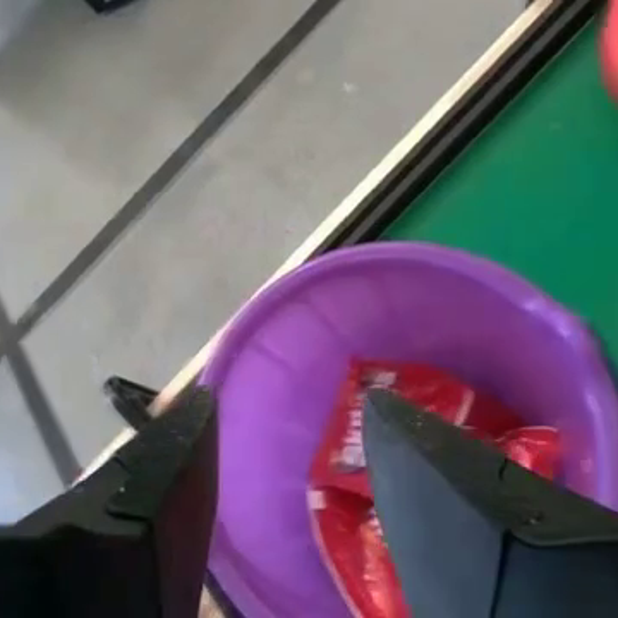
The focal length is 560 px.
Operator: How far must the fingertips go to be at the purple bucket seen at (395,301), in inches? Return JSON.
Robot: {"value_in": 6.4}
